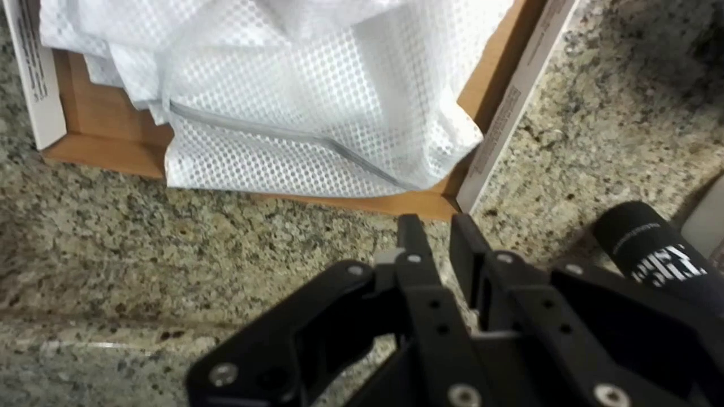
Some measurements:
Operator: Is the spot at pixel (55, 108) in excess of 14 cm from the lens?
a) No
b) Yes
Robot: b)
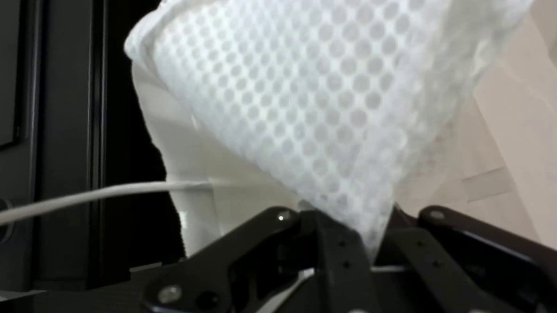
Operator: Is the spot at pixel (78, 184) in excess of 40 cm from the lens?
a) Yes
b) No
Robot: a)
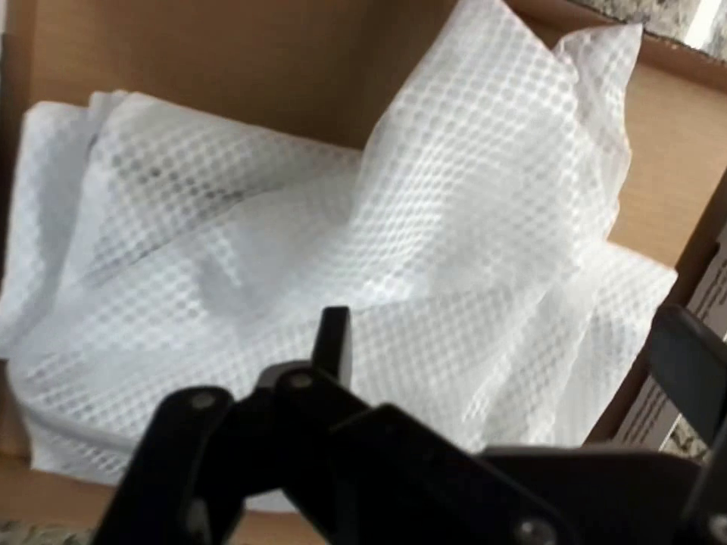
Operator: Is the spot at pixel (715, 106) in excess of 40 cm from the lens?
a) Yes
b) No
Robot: b)
